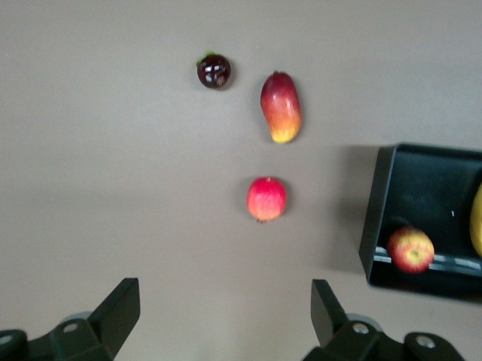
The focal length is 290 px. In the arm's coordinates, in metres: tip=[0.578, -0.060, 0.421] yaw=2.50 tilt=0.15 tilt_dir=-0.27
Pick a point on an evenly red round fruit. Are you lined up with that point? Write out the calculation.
Evenly red round fruit: pixel (266, 198)
Spot straight below the gripper: (266, 190)
Error right in the picture: about 0.002 m
Error up in the picture: about -0.015 m
Picture right, in the arm's axes = (cos(yaw), sin(yaw)) = (cos(2.50), sin(2.50)) = (-0.801, 0.598)
Picture up, in the arm's axes = (-sin(yaw), cos(yaw)) = (-0.598, -0.801)
Move = error right * picture right + error up * picture up = 0.002 * (-0.801, 0.598) + (-0.015) * (-0.598, -0.801) = (0.007, 0.013) m
Goal = tip + move = (0.578, -0.060) + (0.007, 0.013) = (0.585, -0.047) m
Distance to move = sqrt(0.007^2 + 0.013^2) = 0.015 m
Lined up (within 0.02 m)? 0.015 < 0.02, so yes
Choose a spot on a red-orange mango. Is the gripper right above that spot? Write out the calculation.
Red-orange mango: pixel (281, 106)
Spot straight below the gripper: (266, 190)
Error right in the picture: about 0.027 m
Error up in the picture: about 0.144 m
Picture right, in the arm's axes = (cos(yaw), sin(yaw)) = (cos(2.50), sin(2.50)) = (-0.801, 0.598)
Picture up, in the arm's axes = (-sin(yaw), cos(yaw)) = (-0.598, -0.801)
Move = error right * picture right + error up * picture up = 0.027 * (-0.801, 0.598) + 0.144 * (-0.598, -0.801) = (-0.108, -0.099) m
Goal = tip + move = (0.578, -0.060) + (-0.108, -0.099) = (0.470, -0.159) m
Distance to move = sqrt((-0.108)^2 + (-0.099)^2) = 0.147 m
Lined up (within 0.02 m)? 0.147 >= 0.02, so no
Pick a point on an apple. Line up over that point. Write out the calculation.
Apple: pixel (411, 250)
Spot straight below the gripper: (266, 190)
Error right in the picture: about 0.247 m
Error up in the picture: about -0.104 m
Picture right, in the arm's axes = (cos(yaw), sin(yaw)) = (cos(2.50), sin(2.50)) = (-0.801, 0.598)
Picture up, in the arm's axes = (-sin(yaw), cos(yaw)) = (-0.598, -0.801)
Move = error right * picture right + error up * picture up = 0.247 * (-0.801, 0.598) + (-0.104) * (-0.598, -0.801) = (-0.136, 0.231) m
Goal = tip + move = (0.578, -0.060) + (-0.136, 0.231) = (0.442, 0.171) m
Distance to move = sqrt((-0.136)^2 + 0.231^2) = 0.268 m
Already lined up (within 0.02 m)? 0.268 >= 0.02, so no
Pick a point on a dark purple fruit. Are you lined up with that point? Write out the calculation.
Dark purple fruit: pixel (215, 71)
Spot straight below the gripper: (266, 190)
Error right in the picture: about -0.088 m
Error up in the picture: about 0.208 m
Picture right, in the arm's axes = (cos(yaw), sin(yaw)) = (cos(2.50), sin(2.50)) = (-0.801, 0.598)
Picture up, in the arm's axes = (-sin(yaw), cos(yaw)) = (-0.598, -0.801)
Move = error right * picture right + error up * picture up = -0.088 * (-0.801, 0.598) + 0.208 * (-0.598, -0.801) = (-0.054, -0.219) m
Goal = tip + move = (0.578, -0.060) + (-0.054, -0.219) = (0.524, -0.279) m
Distance to move = sqrt((-0.054)^2 + (-0.219)^2) = 0.226 m
Lined up (within 0.02 m)? 0.226 >= 0.02, so no
